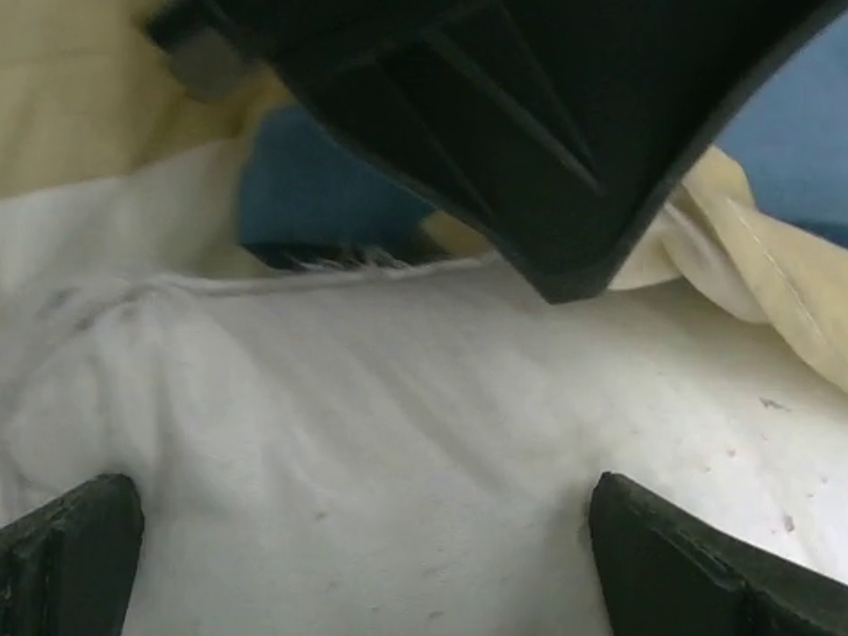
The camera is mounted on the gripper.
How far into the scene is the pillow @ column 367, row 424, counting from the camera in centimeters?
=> 15.1 centimetres.
